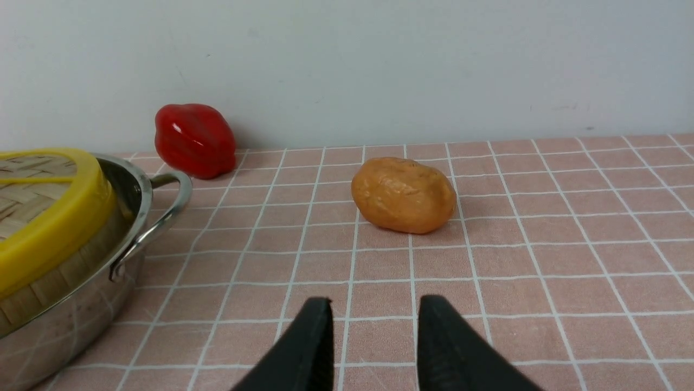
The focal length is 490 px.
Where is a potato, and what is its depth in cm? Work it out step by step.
Location: (403, 193)
Edge pixels: (351, 188), (456, 202)
Span in pixels = sqrt((456 - 351)^2 + (202 - 188)^2) = 106 px
True span: about 9.0 cm
Distance from the camera = focal length * true span / span in pixels = 490 * 9.0 / 106 = 41.6 cm
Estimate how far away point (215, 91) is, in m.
0.565
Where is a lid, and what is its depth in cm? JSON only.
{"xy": [56, 191], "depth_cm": 34.1}
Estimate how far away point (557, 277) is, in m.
0.360
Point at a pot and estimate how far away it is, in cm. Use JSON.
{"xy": [51, 338], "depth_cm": 28.8}
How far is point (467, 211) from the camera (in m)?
0.441
